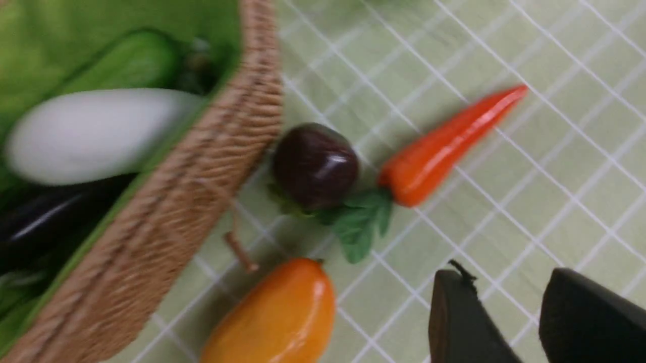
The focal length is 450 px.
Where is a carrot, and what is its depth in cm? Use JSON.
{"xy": [443, 146], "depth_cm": 34.5}
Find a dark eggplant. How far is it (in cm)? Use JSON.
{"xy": [45, 221], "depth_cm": 29.2}
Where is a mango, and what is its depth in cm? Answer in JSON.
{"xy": [277, 317], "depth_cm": 28.7}
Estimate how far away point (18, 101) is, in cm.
28.0
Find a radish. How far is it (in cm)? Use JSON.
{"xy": [90, 133], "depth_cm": 25.6}
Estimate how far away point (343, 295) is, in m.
0.346
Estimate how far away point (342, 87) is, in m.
0.389
